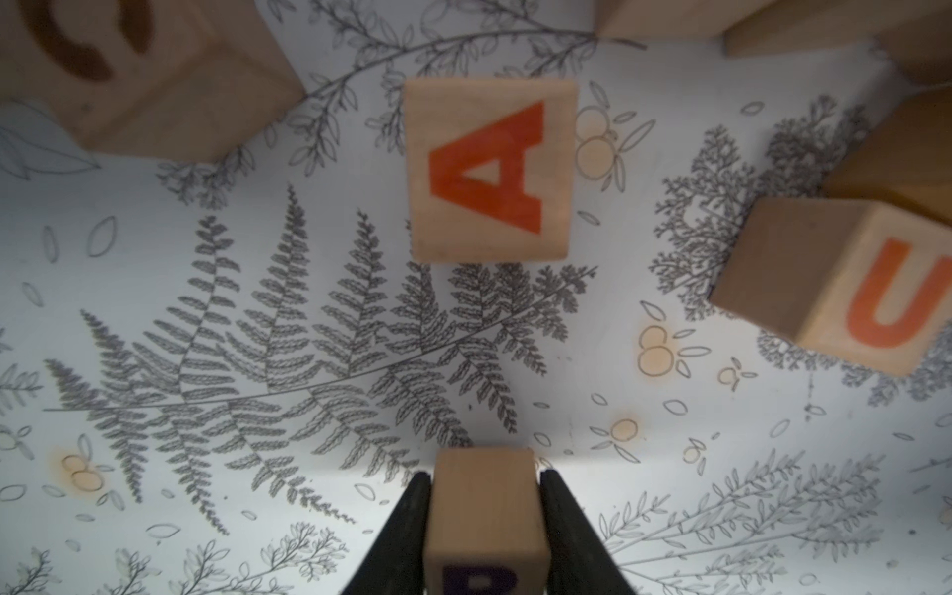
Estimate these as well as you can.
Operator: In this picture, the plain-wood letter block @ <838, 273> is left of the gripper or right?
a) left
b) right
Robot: b)
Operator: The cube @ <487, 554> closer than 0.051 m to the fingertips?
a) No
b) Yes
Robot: b)
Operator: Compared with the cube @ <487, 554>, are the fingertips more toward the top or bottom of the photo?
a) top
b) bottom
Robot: a)
